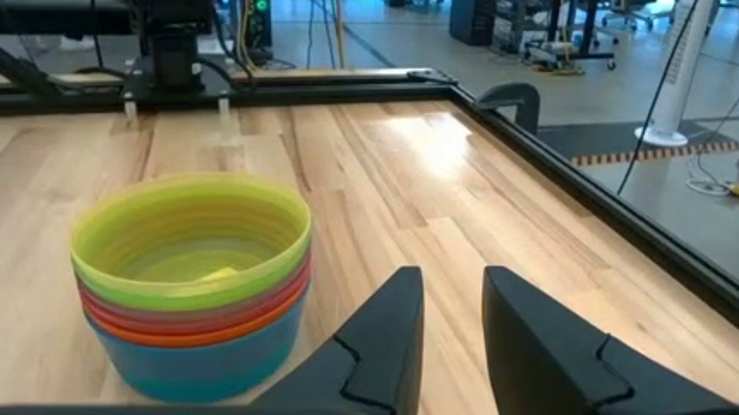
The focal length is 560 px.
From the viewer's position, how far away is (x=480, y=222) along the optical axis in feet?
1.59

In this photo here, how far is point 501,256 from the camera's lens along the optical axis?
43.7 cm

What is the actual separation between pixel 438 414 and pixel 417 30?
4960 millimetres

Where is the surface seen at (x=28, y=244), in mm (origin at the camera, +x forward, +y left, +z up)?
(422, 249, -27)

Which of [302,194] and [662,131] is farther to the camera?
[662,131]

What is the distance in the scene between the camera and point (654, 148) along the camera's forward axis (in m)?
2.89

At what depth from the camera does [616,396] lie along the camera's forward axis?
59 mm

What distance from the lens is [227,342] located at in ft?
0.91

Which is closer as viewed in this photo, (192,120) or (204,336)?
(204,336)

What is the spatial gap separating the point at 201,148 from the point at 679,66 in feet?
10.03

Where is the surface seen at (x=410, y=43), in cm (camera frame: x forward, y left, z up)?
(443.2, -33.6, 132.4)

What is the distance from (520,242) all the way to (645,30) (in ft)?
18.11

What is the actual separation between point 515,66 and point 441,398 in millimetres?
4061

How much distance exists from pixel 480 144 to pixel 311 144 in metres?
0.20

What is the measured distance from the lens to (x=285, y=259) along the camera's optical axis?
283 mm

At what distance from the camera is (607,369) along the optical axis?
6.5 cm

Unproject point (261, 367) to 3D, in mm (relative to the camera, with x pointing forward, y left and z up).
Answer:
(305, 57, -86)

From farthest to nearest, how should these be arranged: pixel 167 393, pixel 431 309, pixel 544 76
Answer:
pixel 544 76 → pixel 431 309 → pixel 167 393

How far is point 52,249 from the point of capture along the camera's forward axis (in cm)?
41.6

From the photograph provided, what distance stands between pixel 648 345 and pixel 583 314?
4.5cm

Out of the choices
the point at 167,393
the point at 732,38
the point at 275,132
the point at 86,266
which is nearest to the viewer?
the point at 86,266

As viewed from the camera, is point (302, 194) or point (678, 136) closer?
point (302, 194)

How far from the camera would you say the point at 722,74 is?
13.033ft
